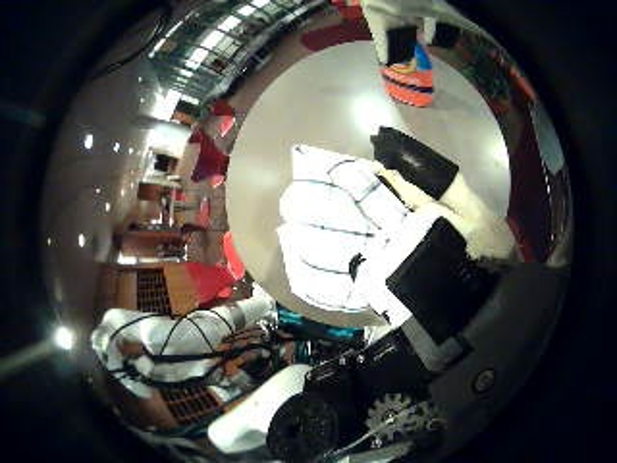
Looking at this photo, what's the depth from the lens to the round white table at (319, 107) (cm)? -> 34.3
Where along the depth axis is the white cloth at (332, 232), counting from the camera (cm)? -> 18.3
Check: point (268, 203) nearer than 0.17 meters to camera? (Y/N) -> N
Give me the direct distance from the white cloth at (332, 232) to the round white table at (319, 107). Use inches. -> 15.2
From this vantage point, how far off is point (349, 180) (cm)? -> 18.5
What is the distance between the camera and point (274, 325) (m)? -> 0.519
